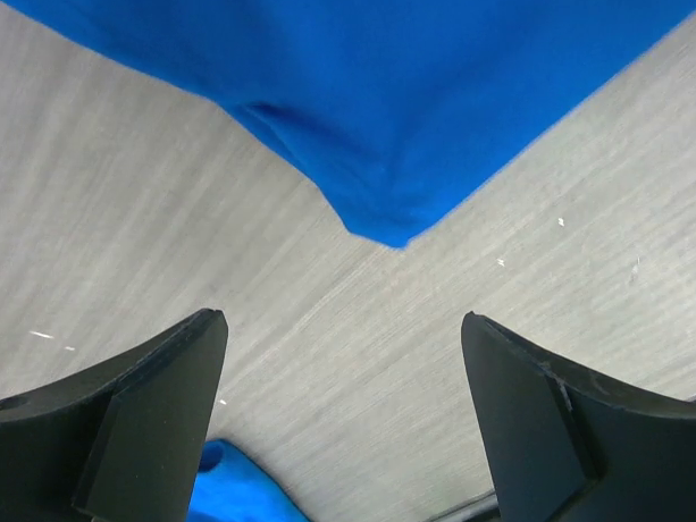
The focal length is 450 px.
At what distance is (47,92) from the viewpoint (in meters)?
0.191

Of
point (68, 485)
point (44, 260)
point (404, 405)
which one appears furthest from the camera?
point (404, 405)

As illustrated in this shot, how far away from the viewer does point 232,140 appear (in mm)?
199

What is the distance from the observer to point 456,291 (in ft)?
0.792

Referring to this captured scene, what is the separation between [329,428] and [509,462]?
23.0 cm

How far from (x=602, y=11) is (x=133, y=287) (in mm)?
249

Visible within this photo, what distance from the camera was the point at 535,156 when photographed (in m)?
0.196

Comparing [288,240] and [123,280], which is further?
[123,280]

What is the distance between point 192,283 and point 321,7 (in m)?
0.159

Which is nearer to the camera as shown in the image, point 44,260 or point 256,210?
point 256,210

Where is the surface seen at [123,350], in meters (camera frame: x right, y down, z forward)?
(-0.141, 0.056, 0.280)

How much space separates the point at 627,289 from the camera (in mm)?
236

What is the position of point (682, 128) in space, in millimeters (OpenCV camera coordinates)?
(143, -56, 186)

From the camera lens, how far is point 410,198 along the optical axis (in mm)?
187

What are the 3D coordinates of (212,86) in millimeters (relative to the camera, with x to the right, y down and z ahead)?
(-49, -64, 163)

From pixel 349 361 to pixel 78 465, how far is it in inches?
8.48

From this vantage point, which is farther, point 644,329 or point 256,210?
point 644,329

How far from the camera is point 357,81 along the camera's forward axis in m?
0.158

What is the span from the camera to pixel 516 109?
160 millimetres

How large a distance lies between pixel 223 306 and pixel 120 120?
0.110m

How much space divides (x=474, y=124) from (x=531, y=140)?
0.082 ft

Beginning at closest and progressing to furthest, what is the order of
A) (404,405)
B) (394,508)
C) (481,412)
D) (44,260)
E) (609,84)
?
(481,412), (609,84), (44,260), (404,405), (394,508)

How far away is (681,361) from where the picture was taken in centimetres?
26.5
